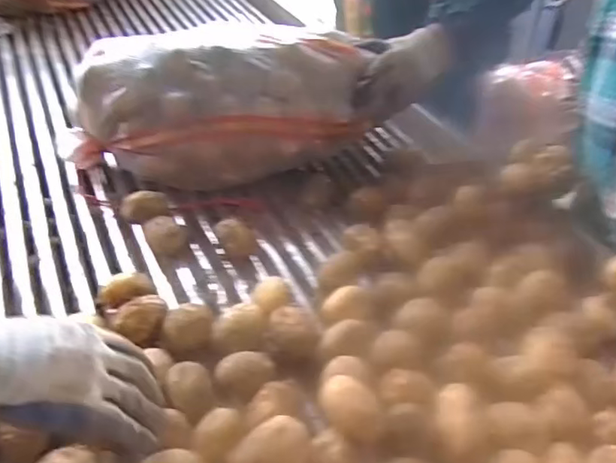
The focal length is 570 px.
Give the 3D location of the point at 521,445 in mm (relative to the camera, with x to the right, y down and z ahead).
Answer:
(202, 202, 541)

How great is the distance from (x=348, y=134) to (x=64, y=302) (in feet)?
1.56

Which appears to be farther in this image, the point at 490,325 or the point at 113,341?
the point at 490,325

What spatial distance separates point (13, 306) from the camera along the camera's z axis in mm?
671

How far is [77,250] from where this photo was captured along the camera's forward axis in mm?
763

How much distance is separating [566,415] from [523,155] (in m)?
0.38

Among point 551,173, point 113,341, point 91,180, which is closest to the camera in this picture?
point 113,341

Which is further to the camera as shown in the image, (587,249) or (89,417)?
(587,249)

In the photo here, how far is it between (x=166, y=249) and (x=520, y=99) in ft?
4.64

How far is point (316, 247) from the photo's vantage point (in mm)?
810

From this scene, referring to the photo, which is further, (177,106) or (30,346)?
(177,106)

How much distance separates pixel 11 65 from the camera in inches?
47.20

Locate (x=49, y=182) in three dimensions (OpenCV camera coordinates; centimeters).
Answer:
(-39.6, -7.5, 87.7)

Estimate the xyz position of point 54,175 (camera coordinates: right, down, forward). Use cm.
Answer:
(-39.4, -8.7, 89.1)

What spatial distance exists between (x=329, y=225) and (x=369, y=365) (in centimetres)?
29.7

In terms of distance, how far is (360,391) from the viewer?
52.7cm

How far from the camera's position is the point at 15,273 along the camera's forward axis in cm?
71.3

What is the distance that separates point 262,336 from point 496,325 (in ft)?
0.90

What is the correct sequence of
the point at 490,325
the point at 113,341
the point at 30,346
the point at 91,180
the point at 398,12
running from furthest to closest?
1. the point at 398,12
2. the point at 91,180
3. the point at 490,325
4. the point at 113,341
5. the point at 30,346

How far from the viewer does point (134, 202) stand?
75.9 centimetres

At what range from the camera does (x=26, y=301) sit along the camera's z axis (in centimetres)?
68.1

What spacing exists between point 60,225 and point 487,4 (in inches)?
30.16

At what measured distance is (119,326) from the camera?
0.61m
